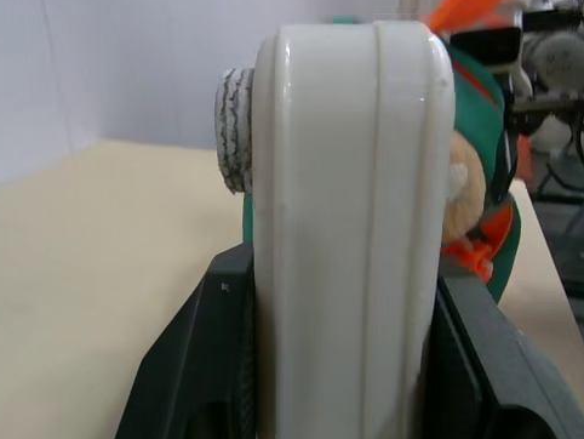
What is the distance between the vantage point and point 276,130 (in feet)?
0.213

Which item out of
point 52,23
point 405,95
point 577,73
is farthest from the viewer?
point 52,23

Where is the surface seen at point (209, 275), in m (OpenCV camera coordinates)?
(-0.013, 0.009, 0.074)

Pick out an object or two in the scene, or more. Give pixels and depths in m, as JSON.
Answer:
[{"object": "box", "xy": [348, 239], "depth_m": 0.065}]

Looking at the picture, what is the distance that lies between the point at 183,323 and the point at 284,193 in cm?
2.2

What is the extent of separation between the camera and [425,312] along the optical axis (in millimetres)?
66

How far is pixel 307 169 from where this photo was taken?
0.213 feet

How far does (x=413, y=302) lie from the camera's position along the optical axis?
6.5 cm

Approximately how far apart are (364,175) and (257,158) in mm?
15

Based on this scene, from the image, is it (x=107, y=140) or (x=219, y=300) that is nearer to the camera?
(x=219, y=300)

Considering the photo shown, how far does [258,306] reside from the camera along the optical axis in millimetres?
70

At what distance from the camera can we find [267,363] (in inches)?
2.75

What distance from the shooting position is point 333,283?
65mm

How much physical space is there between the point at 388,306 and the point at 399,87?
0.097 feet

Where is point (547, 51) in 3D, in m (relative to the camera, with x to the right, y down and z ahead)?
(0.174, -0.115, 0.324)

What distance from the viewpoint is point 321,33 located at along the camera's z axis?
0.068 meters
